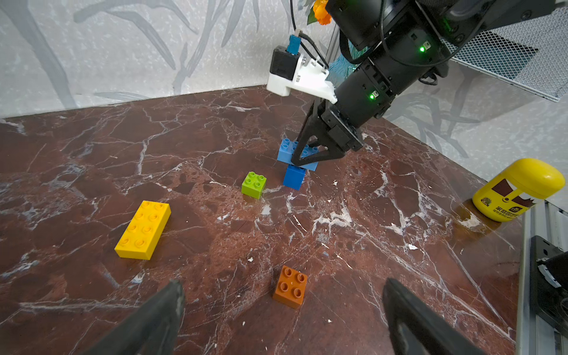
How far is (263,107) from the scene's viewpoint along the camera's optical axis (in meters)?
0.539

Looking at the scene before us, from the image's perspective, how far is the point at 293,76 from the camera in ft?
0.806

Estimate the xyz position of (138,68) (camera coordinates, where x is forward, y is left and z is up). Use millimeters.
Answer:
(438, 318, 221)

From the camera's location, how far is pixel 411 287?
0.921 ft

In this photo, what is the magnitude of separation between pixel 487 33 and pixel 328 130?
0.558m

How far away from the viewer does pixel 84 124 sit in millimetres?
354

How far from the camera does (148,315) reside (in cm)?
7.2

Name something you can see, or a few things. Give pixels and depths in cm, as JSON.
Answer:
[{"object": "long yellow brick", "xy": [143, 229], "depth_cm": 23.5}, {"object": "small green brick", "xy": [253, 184], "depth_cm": 32.1}, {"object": "small orange brick", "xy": [290, 287], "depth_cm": 22.9}, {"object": "red-brown marble tabletop", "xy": [92, 138], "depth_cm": 33.6}, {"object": "small blue cube brick", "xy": [294, 177], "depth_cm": 34.5}]

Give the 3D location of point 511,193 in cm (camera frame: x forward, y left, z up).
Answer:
(38.4, -44.2, -3.1)

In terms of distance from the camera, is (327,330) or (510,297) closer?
(327,330)

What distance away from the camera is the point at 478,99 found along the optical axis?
0.563 meters

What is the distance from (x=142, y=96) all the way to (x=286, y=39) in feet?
1.494

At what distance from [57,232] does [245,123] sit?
344 millimetres

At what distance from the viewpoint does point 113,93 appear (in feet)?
1.419

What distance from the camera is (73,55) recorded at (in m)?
0.364

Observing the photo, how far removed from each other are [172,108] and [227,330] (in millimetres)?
420

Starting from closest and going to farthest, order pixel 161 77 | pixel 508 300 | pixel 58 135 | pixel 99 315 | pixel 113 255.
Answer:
pixel 99 315, pixel 113 255, pixel 508 300, pixel 58 135, pixel 161 77

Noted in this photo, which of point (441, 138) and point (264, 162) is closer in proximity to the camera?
point (264, 162)
